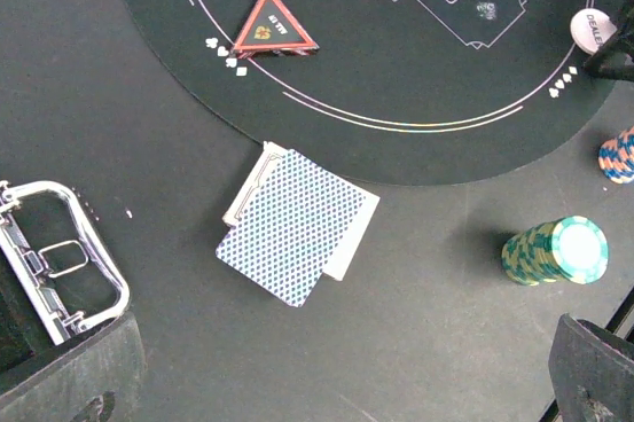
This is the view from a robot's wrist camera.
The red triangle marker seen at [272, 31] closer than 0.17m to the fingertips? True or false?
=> False.
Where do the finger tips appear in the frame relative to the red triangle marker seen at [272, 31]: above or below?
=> Below.
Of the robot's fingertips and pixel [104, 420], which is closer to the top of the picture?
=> The robot's fingertips.
